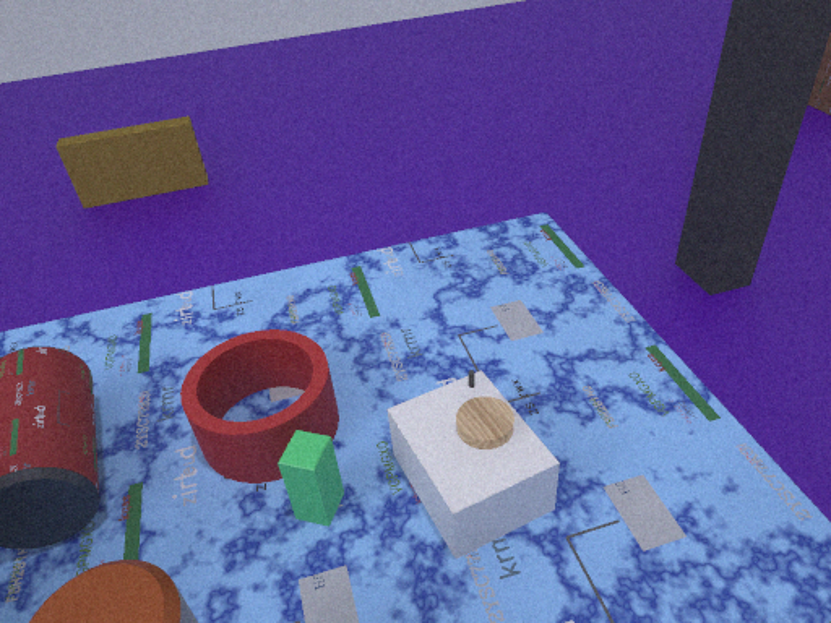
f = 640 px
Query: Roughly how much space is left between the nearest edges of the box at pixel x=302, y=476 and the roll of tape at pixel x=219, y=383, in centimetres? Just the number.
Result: 1.6
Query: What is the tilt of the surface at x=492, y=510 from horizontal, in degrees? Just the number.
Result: 90
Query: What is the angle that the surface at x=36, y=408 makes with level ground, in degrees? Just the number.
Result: 21
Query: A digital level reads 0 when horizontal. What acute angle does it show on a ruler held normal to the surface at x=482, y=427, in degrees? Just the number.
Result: 90
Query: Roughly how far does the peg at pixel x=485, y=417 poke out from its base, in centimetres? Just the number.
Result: 0.8
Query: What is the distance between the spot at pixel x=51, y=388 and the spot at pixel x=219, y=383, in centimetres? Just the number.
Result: 10.3
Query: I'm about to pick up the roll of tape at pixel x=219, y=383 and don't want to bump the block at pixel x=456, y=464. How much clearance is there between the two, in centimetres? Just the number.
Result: 4.4
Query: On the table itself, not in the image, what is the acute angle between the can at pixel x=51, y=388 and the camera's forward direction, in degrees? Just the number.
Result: 20
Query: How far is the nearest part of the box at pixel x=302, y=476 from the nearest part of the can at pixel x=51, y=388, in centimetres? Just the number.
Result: 11.4
